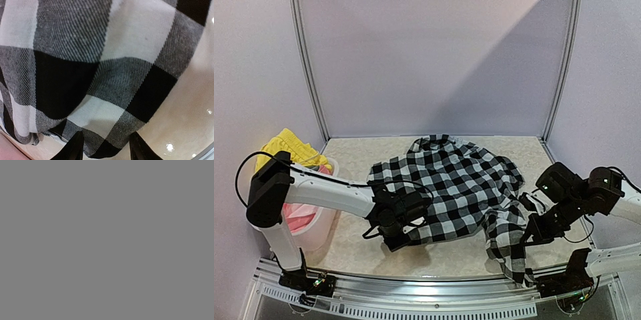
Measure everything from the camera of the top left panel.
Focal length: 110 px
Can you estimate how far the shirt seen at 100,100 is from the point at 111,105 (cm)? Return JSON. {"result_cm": 0.9}
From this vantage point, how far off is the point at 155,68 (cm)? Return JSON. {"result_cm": 6.7}
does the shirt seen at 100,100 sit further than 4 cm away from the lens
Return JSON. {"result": true}
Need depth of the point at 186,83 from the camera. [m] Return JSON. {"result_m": 0.070}
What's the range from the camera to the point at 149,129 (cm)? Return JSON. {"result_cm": 8.8}
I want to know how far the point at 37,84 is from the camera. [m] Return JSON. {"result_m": 0.056}
